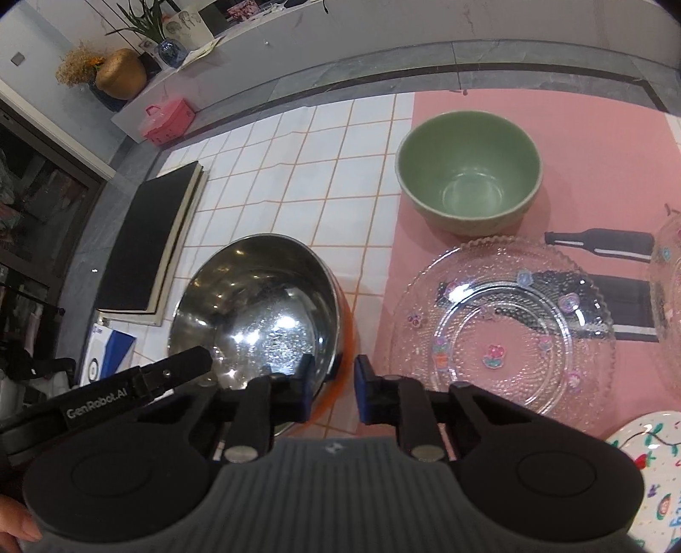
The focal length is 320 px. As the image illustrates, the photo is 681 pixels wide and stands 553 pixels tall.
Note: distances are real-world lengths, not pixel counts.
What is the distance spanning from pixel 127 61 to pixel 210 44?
0.621 m

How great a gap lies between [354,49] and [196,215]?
3.698 ft

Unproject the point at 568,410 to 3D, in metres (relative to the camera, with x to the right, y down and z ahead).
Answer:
(0.139, 0.074, 0.142)

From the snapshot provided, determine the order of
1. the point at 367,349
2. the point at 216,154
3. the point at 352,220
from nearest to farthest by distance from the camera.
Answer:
the point at 367,349
the point at 352,220
the point at 216,154

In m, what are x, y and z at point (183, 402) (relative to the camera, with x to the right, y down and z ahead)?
(-0.043, 0.032, 0.078)

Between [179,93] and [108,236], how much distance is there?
0.855m

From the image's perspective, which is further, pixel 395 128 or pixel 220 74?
pixel 220 74

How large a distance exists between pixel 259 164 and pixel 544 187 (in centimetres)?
28.8

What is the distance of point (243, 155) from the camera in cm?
35.7

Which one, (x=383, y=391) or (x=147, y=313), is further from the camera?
(x=147, y=313)

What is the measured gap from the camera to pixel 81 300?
1.300m

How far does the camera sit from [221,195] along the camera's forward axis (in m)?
0.345

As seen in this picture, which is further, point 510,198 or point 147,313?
point 147,313

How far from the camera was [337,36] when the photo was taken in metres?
0.973

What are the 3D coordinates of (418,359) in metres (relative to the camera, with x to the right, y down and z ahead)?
(0.052, 0.046, 0.194)

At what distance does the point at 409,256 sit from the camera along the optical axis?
222mm

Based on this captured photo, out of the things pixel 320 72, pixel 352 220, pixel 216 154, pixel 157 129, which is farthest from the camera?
pixel 157 129

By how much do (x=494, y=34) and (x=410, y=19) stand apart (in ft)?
1.072

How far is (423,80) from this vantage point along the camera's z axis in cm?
86.0

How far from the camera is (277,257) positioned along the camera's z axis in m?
0.179

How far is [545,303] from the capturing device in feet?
0.560

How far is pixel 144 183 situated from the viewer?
15.84 inches

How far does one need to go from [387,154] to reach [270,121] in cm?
18.9
